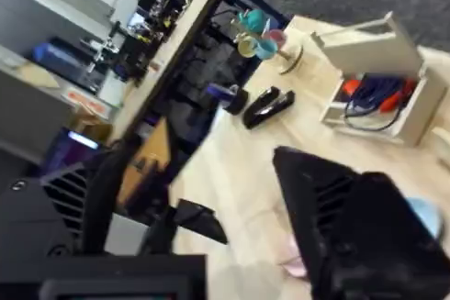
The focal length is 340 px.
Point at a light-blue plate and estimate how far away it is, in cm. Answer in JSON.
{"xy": [426, 209], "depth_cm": 43.6}
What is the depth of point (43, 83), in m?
3.00
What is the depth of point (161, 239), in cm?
52.8
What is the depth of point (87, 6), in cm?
570.2
